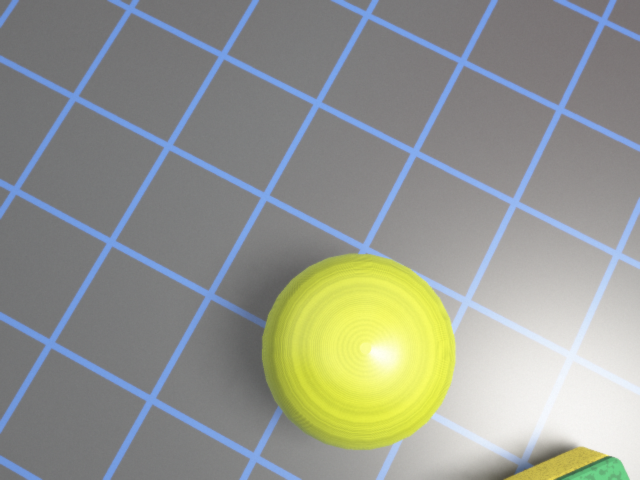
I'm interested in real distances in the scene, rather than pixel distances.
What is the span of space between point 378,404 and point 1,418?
0.17 metres

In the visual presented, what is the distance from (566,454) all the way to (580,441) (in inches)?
0.42

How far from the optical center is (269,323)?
0.752 ft

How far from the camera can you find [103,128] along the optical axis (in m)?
0.29

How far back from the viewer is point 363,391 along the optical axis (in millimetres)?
205

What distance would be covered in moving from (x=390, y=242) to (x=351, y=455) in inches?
3.62

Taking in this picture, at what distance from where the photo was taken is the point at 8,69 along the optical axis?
0.30 metres

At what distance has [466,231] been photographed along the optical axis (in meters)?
0.28

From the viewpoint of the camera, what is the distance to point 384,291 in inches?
8.43

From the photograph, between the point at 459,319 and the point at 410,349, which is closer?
the point at 410,349

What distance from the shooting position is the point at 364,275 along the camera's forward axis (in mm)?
218

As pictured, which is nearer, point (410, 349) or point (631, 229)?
point (410, 349)

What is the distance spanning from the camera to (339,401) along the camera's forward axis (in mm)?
207

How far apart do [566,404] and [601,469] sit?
3.9 centimetres

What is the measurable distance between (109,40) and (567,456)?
0.27 metres

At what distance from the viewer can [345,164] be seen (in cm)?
29.0

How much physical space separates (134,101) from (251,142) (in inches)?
2.26

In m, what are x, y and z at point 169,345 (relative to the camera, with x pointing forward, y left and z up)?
(0.275, 0.065, -0.045)

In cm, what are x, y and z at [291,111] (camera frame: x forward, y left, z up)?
(29.4, 1.3, 5.9)

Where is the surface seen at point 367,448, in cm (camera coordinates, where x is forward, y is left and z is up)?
(22.5, -1.7, -7.3)

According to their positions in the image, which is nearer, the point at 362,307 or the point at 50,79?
the point at 362,307
